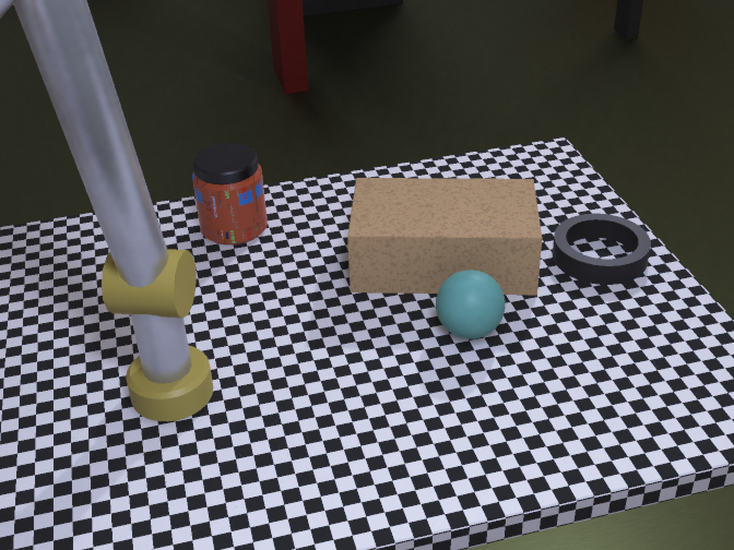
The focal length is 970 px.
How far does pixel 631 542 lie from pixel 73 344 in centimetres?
105.4

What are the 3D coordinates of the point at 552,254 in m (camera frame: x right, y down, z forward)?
(0.202, -0.022, 1.058)

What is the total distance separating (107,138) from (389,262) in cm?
38.2

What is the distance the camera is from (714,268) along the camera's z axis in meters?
2.233

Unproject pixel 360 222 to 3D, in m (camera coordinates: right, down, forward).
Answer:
(-0.006, -0.054, 0.991)

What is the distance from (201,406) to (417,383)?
7.81 inches

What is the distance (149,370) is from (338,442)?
0.178m

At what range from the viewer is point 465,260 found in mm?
979

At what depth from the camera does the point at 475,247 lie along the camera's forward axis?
3.179 feet

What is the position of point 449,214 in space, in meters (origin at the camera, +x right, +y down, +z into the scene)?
(0.085, -0.062, 0.997)

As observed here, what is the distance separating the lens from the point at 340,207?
1.150 metres

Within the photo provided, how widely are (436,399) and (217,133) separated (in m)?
2.106

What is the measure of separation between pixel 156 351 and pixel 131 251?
11.5 centimetres

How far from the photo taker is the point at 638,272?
1.015 m

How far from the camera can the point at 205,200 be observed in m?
1.058

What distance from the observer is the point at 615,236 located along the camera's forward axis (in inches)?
42.20

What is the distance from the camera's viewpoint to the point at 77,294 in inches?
40.41

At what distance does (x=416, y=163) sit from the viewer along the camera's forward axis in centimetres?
123.1
